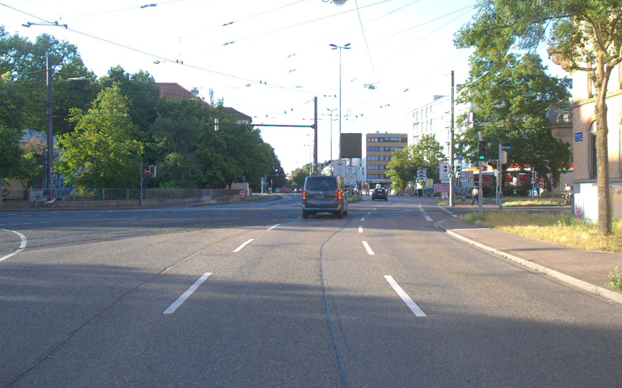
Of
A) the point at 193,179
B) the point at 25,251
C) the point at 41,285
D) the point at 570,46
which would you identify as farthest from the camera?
the point at 193,179

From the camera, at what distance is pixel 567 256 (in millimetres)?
11398

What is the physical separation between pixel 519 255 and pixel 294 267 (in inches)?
199

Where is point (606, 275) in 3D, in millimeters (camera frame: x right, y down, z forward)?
(4629, 1217, 9005)

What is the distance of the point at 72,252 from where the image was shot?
12.1 metres

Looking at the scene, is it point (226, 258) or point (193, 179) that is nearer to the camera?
point (226, 258)

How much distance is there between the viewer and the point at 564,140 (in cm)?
2801

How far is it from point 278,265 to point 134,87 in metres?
68.2

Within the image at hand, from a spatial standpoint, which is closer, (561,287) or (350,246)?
(561,287)

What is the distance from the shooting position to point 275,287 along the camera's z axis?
838 centimetres

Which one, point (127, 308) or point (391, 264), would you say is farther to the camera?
point (391, 264)

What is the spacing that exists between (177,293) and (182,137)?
2566 inches

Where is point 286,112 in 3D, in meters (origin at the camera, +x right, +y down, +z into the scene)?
(-1.41, -4.45, 32.64)

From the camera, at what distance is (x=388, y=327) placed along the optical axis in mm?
6115

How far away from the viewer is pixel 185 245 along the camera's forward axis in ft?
44.5

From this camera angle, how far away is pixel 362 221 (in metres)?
22.5

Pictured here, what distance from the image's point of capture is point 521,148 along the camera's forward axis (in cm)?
5850

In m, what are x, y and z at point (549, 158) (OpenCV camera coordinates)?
(25.83, -3.68, 62.12)

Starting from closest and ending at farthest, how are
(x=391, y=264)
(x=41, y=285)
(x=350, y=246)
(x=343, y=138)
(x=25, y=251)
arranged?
(x=41, y=285)
(x=391, y=264)
(x=25, y=251)
(x=350, y=246)
(x=343, y=138)

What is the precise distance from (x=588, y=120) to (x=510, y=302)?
2187 cm

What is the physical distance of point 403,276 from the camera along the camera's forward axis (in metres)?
9.47

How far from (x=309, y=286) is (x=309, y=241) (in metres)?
6.28

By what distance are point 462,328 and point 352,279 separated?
10.2 feet
